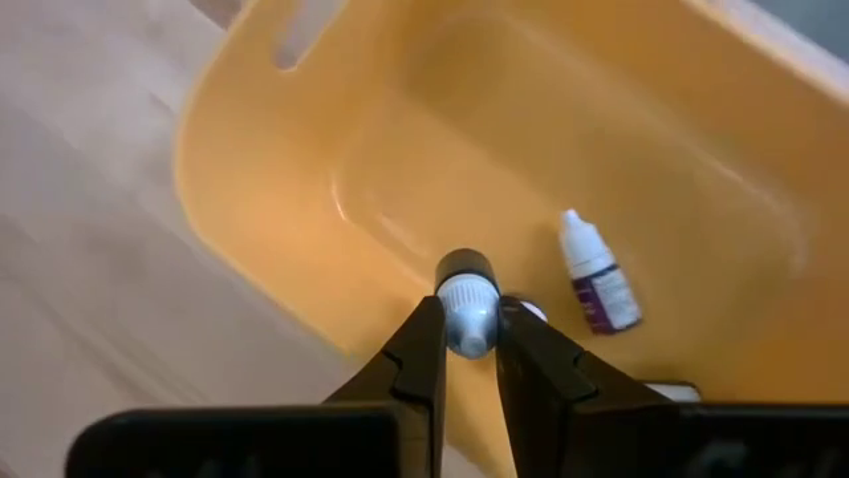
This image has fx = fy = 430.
Planning a pinch grasp on the white cap at (588,254): how wide is it? I need it in centimeters.
=> About 1.4 centimetres.
Need to know how long the white cap at (588,254) is before moving on. I need it in centimeters.
=> About 2.4 centimetres.
